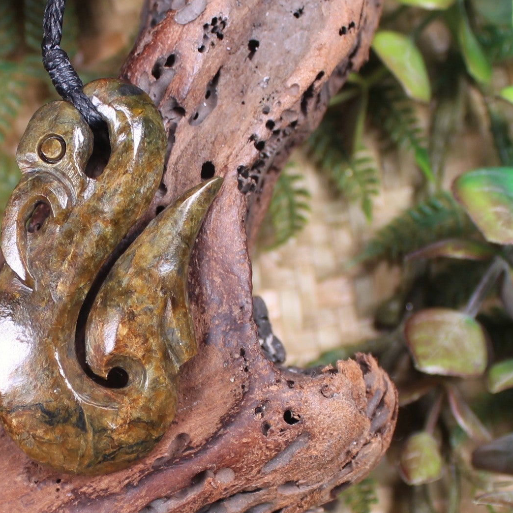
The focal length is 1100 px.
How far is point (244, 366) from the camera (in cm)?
15.4
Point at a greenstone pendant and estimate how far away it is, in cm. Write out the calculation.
Location: (57, 274)
Edge pixels: (78, 473), (107, 79)
Size in pixels = sqrt((107 - 78)**2 + (473 - 79)**2) = 395 px
True size ~ 5.4 cm
Distance = focal length * true size / size in pixels = 1100 * 5.4 / 395 = 15.0 cm
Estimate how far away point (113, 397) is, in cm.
14.8
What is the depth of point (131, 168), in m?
0.15
